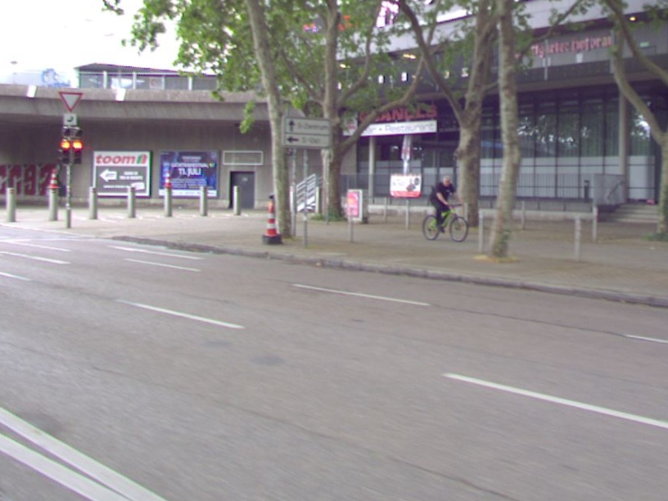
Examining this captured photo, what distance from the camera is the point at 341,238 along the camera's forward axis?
1009 inches

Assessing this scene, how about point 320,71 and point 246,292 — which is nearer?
point 246,292

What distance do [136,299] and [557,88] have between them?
77.0 feet

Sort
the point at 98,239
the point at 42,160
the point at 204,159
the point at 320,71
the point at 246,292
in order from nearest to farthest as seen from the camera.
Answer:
the point at 246,292 → the point at 98,239 → the point at 320,71 → the point at 204,159 → the point at 42,160

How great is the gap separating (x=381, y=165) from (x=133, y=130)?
1494cm

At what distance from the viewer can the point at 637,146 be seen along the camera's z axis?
32629 millimetres

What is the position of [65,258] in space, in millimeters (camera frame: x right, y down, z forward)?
(-6390, 112, 20916)

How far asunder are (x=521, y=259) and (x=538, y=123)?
787 inches

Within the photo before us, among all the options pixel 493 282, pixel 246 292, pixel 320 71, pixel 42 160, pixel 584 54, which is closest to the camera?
pixel 246 292

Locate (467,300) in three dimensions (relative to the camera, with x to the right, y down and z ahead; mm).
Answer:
(2092, 745, 12695)

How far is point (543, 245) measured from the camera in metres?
22.6

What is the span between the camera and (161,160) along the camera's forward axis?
49.6 metres

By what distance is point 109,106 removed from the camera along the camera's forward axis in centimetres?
4490

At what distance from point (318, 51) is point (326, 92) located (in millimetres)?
3566

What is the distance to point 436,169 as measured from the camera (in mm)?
41599

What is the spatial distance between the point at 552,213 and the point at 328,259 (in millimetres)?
14399

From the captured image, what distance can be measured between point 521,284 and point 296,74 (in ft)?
69.8

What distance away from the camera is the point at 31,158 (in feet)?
191

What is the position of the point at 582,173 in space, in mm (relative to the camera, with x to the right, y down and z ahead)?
(10848, -3219, 34509)

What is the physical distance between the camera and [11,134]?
5652 cm

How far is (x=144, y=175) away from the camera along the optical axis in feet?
164

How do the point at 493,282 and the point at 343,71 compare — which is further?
the point at 343,71

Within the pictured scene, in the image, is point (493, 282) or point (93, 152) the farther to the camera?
point (93, 152)
